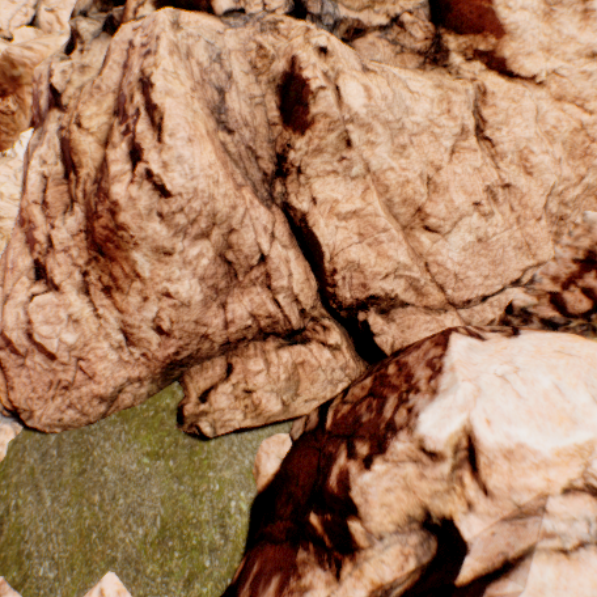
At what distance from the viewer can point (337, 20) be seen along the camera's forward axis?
288 inches

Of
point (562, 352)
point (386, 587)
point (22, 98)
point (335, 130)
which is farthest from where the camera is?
point (22, 98)

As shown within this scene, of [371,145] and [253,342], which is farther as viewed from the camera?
[253,342]

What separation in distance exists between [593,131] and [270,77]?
5725 millimetres

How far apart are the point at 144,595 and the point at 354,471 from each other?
3.86 m

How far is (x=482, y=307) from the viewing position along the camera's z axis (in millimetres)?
7243

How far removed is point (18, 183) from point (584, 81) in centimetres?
1210

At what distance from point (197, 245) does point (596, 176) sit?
7.05m

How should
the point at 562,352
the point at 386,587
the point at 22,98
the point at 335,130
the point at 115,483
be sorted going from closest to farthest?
the point at 386,587
the point at 562,352
the point at 335,130
the point at 115,483
the point at 22,98

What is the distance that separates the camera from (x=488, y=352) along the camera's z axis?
5.73 m

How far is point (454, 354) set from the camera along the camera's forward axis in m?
5.55

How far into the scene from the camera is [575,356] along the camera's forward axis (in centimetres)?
541

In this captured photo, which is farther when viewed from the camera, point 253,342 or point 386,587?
point 253,342

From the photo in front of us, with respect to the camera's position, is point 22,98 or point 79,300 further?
point 22,98

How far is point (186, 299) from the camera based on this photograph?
683 cm

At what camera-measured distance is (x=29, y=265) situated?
803cm

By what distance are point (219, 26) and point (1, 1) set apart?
63803 millimetres

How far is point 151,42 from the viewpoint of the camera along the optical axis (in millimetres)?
6629

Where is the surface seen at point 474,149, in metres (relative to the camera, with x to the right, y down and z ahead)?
(3.08, -2.60, 7.00)

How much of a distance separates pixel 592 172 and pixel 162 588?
9692 mm

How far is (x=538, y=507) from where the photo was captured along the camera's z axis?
14.6 ft

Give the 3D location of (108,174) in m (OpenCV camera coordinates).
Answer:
(-2.90, -1.92, 6.57)

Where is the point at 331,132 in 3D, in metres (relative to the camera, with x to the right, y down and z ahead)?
(0.58, -2.78, 6.87)
